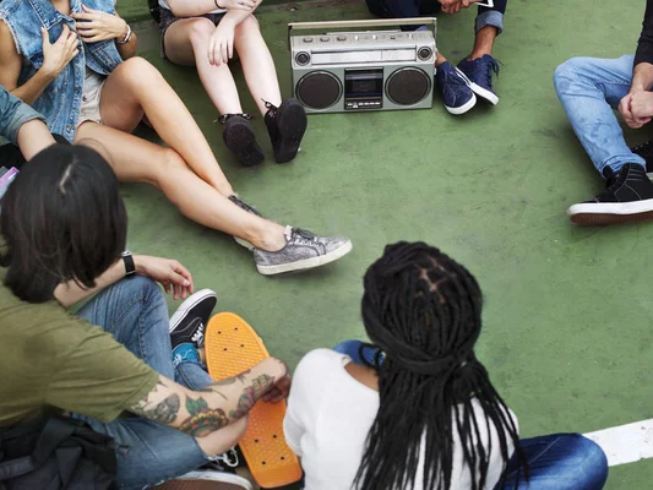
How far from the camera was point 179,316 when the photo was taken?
2.32m

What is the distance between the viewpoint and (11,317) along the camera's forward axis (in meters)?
1.53

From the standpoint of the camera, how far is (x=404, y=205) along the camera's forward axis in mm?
2764

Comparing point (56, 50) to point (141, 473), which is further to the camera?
point (56, 50)

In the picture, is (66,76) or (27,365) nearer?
(27,365)

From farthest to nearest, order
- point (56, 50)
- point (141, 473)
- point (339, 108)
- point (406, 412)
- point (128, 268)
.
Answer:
point (339, 108) → point (56, 50) → point (128, 268) → point (141, 473) → point (406, 412)

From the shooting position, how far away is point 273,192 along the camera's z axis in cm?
281

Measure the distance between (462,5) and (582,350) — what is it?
146 centimetres

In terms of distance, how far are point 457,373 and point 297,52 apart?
5.70ft

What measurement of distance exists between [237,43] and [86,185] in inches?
61.9

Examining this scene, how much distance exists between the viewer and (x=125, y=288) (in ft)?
6.77

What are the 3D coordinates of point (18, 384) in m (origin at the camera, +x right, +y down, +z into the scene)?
(-0.57, 0.26, 1.54)

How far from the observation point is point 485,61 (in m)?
3.16

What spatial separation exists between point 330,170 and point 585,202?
33.4 inches

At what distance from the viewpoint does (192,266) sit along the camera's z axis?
2.58 metres

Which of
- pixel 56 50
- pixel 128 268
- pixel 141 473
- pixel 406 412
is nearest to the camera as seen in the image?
pixel 406 412

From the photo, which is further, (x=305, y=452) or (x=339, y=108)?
(x=339, y=108)

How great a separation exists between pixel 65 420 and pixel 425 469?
69 cm

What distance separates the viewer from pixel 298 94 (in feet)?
9.92

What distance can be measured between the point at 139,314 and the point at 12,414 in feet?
1.75

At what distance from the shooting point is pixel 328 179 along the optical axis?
9.38 feet

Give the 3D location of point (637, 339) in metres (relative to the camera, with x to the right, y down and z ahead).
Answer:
(0.87, 0.27, 2.35)

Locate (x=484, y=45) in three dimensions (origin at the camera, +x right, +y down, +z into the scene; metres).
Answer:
(0.61, -0.77, 3.23)
